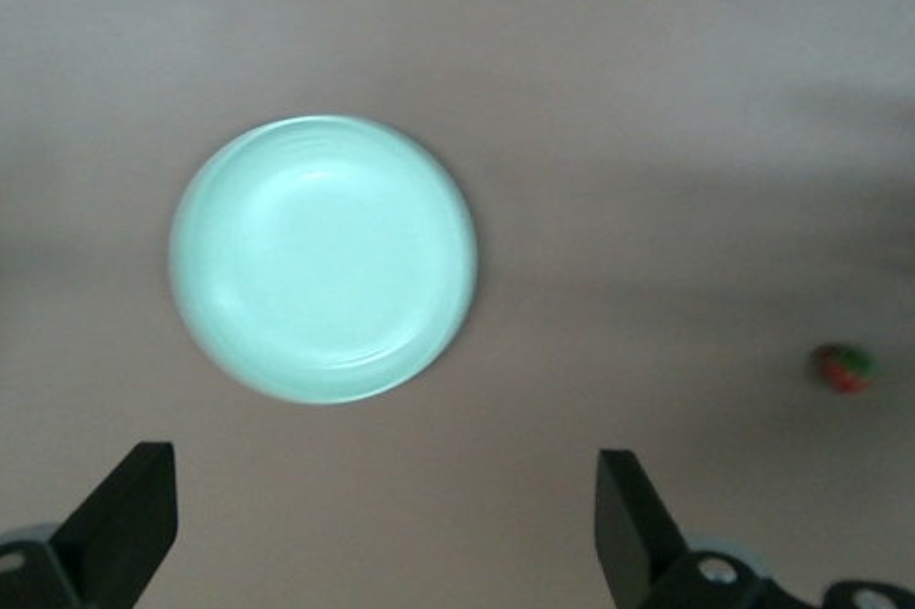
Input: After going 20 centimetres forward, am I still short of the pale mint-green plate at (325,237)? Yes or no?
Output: yes
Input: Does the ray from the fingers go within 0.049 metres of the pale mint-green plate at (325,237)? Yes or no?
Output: no
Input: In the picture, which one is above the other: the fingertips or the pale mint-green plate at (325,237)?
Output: the pale mint-green plate at (325,237)
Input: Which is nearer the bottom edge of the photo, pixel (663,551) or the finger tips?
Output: pixel (663,551)
